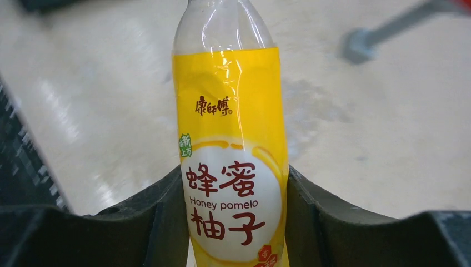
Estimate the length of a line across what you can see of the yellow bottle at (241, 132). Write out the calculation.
Actual span ≈ 4.6 cm
Edges: (178, 138), (284, 129)
Span in pixels = √((284 − 178)² + (138 − 129)²) = 106 px
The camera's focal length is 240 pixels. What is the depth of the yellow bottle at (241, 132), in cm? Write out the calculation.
Depth = focal length × actual span / span in pixels = 240 × 4.6 / 106 = 10.4 cm
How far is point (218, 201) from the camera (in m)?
0.10
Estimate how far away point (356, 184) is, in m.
0.33
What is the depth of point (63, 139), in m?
0.23
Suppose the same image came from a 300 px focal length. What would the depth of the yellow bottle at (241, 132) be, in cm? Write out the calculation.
Depth = focal length × actual span / span in pixels = 300 × 4.6 / 106 = 13.0 cm
